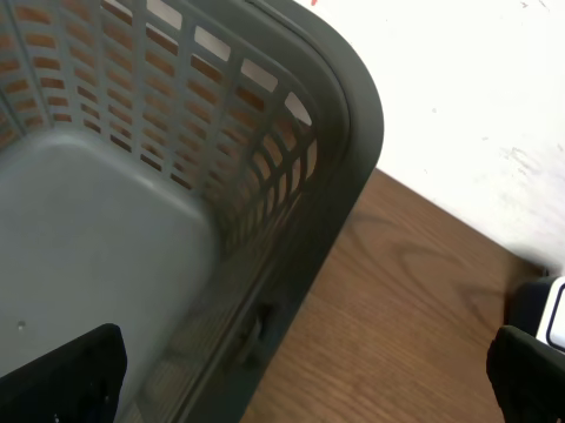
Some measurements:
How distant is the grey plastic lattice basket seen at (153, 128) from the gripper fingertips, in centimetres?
30.7 centimetres
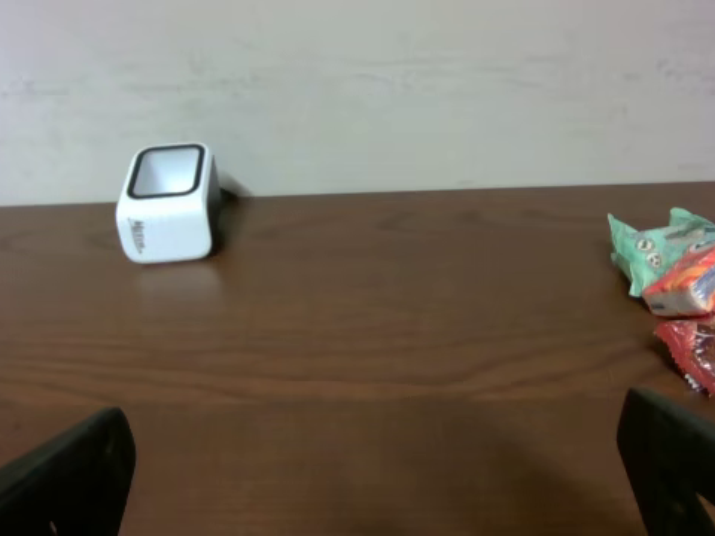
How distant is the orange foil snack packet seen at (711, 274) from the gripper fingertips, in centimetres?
35.9 centimetres
